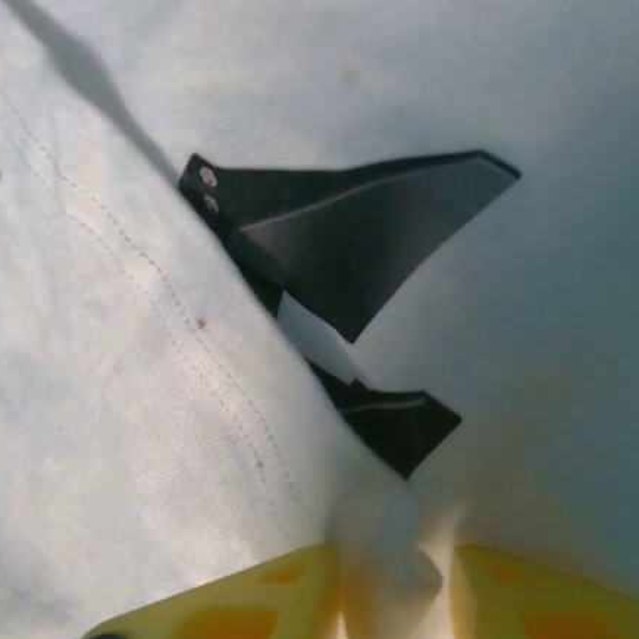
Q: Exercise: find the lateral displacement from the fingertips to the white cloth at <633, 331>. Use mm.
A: 29 millimetres to the right.
